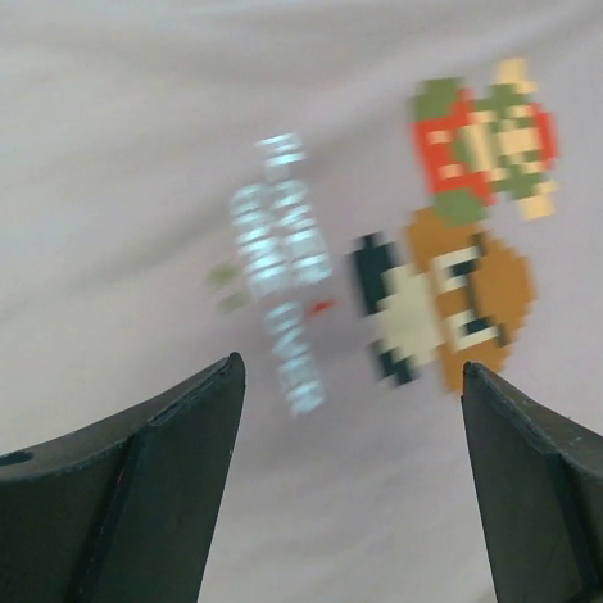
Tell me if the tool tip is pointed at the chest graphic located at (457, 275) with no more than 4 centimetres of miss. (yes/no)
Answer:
No
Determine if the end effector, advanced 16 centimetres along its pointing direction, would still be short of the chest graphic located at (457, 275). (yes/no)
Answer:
No
